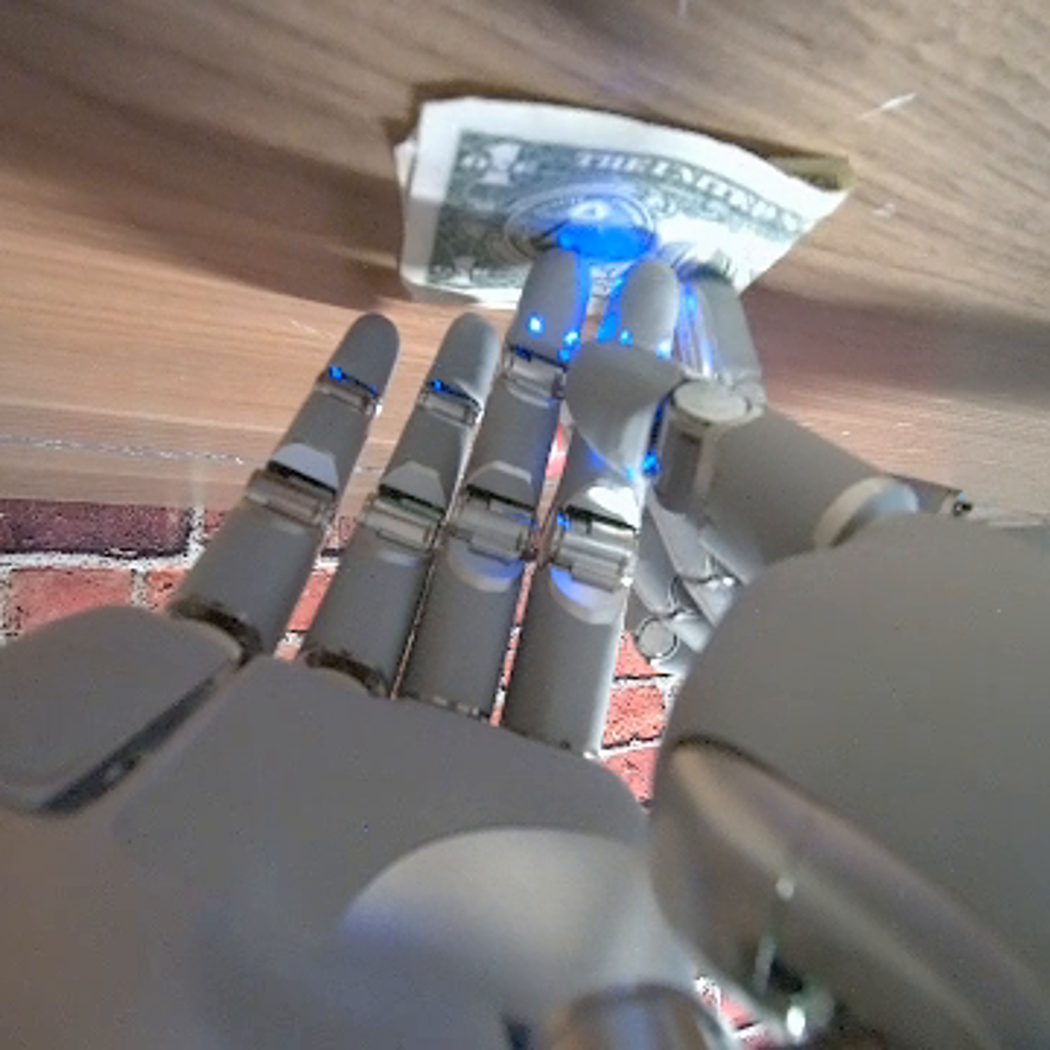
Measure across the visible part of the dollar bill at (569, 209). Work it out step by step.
Real span ≈ 7.7 cm
Opposite edges: (403, 196), (810, 228)
Span in pixels = √((810 − 403)² + (228 − 196)²) = 408 px
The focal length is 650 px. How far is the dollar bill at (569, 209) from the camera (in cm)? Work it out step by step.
Depth = focal length × real span ÷ span in pixels = 650 × 7.7 ÷ 408 = 12.3 cm
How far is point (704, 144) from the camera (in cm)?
10.3
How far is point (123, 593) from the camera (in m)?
0.577
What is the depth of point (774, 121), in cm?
9.8
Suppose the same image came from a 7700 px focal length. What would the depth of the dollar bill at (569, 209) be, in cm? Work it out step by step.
Depth = focal length × real span ÷ span in pixels = 7700 × 7.7 ÷ 408 = 145.3 cm
